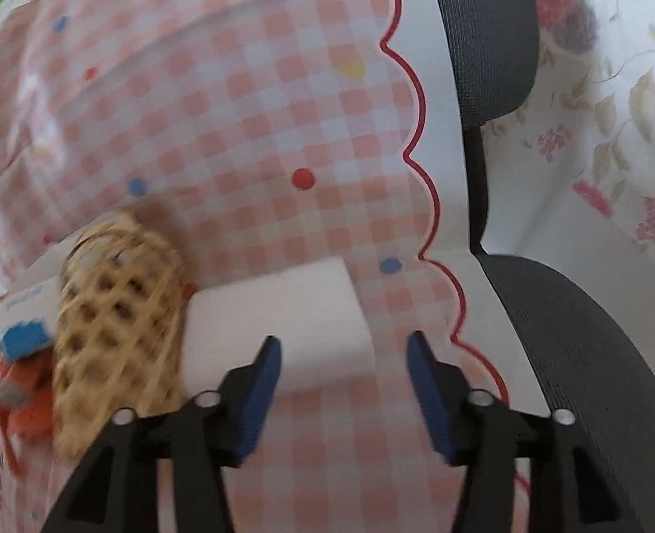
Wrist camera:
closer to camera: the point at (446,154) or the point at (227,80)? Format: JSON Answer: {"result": "point at (227,80)"}
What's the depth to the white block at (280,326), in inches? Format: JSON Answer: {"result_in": 5.9}
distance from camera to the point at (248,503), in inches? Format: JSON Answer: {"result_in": 4.1}
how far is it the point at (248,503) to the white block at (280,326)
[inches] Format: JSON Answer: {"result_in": 3.7}
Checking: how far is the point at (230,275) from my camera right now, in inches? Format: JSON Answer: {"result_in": 8.6}
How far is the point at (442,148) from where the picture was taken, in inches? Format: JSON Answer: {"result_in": 6.5}
